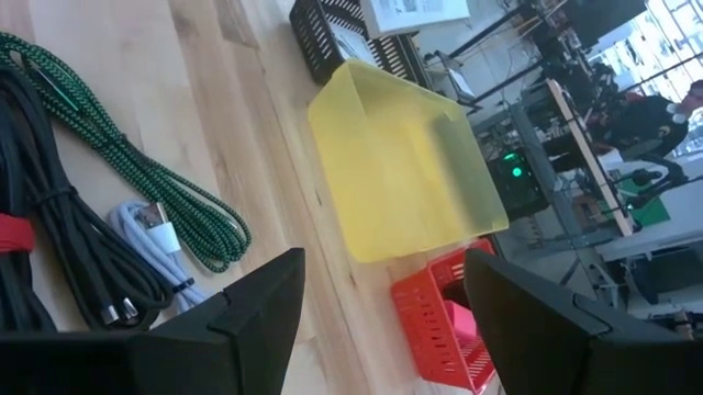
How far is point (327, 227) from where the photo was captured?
31.6cm

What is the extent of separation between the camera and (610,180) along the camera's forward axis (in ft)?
8.126

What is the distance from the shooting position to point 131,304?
0.168 meters

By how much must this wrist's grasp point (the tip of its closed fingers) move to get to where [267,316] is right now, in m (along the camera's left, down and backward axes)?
(0.028, 0.005, 0.037)

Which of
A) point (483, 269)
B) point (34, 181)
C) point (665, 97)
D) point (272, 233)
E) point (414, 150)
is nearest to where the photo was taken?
point (483, 269)

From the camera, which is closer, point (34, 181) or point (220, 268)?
point (34, 181)

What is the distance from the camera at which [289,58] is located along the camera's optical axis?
1.215 ft

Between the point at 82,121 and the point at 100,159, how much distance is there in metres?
0.022

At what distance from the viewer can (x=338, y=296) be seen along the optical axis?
29.4 cm

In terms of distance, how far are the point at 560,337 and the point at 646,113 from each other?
3.277 m

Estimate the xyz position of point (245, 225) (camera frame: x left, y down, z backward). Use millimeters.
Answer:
(74, 18, -246)

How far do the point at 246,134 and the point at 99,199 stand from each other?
4.73 inches

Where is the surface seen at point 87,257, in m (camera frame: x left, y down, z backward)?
(0.122, 0.027, -0.162)

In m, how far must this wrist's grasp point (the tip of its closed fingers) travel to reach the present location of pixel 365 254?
0.206

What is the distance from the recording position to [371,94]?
397 mm

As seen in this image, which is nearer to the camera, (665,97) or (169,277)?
(169,277)

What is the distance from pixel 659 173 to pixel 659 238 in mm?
2184

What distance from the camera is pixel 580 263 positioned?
13.708ft

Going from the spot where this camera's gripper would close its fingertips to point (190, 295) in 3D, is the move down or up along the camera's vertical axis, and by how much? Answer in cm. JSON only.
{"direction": "down", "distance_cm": 3.4}

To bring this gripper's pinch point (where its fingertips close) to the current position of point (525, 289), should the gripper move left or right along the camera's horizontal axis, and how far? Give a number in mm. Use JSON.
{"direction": "right", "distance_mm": 26}

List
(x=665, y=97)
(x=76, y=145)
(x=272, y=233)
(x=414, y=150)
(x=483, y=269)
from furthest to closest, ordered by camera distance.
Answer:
(x=665, y=97) > (x=414, y=150) > (x=272, y=233) > (x=76, y=145) > (x=483, y=269)

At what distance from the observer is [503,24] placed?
2892mm

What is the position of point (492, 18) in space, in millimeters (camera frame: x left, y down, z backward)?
(-1189, -1545, -3025)

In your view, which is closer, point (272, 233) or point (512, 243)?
point (272, 233)

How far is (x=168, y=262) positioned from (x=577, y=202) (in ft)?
9.993

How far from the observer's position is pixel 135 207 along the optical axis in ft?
0.648

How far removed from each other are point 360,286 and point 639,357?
0.275m
